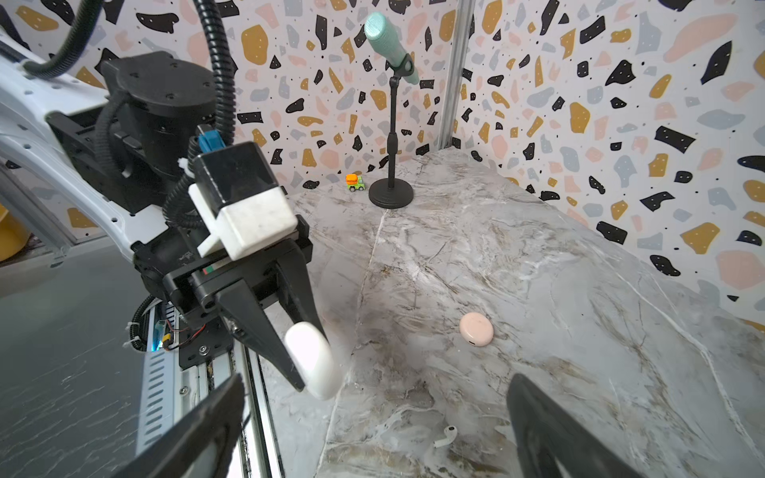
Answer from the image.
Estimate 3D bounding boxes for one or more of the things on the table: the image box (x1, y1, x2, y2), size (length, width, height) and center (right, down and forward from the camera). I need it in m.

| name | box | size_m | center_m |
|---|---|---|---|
| round pink case | [459, 312, 493, 347] | [0.044, 0.040, 0.020] | [0.143, 0.134, 0.418] |

